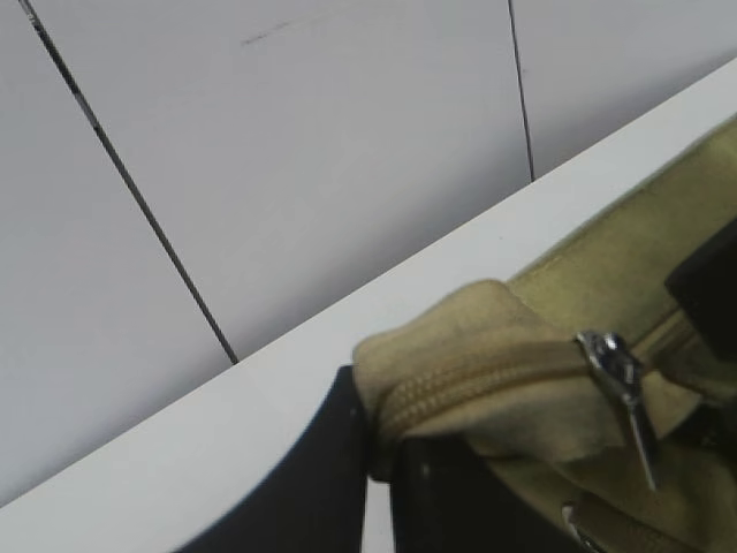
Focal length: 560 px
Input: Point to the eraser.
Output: This image doesn't seem to have an eraser in it.
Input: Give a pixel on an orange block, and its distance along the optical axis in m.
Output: I don't see any orange block in this image.
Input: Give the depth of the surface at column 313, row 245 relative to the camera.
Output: The photo places the surface at column 313, row 245 at a depth of 0.544 m.
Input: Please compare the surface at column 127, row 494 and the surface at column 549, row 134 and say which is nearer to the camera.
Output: Between the surface at column 127, row 494 and the surface at column 549, row 134, the one that comes first in depth is the surface at column 127, row 494.
